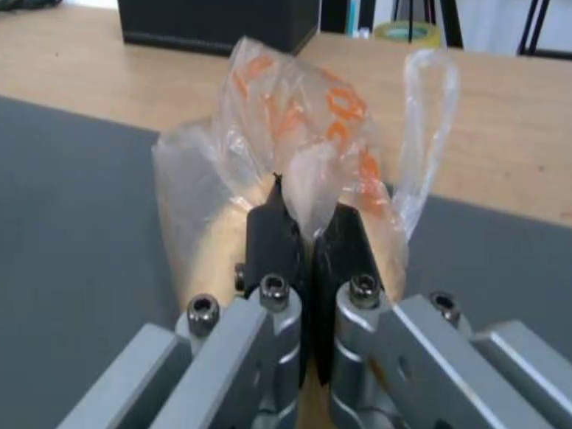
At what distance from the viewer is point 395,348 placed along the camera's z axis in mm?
81

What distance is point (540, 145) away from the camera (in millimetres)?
243

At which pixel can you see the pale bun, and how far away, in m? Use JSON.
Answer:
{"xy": [219, 251], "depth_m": 0.129}

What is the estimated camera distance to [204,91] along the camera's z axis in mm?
302

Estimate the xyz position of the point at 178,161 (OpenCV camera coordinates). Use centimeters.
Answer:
(-4.6, -1.7, 14.9)

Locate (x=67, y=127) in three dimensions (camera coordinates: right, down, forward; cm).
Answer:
(-15.8, -4.8, 24.8)

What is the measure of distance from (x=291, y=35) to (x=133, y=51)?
176 millimetres

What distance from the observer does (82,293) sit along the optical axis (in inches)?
5.68

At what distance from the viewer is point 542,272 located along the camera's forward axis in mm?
159

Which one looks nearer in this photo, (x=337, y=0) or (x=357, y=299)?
(x=357, y=299)

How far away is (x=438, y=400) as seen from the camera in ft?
0.228

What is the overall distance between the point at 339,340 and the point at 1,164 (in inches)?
9.10

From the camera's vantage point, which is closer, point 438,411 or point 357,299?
point 438,411

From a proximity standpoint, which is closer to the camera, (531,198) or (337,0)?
(531,198)

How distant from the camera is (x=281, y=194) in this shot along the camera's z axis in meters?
0.127

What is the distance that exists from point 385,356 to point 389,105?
230 mm

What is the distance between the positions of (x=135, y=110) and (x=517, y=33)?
2610 mm

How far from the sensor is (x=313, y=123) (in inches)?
5.62
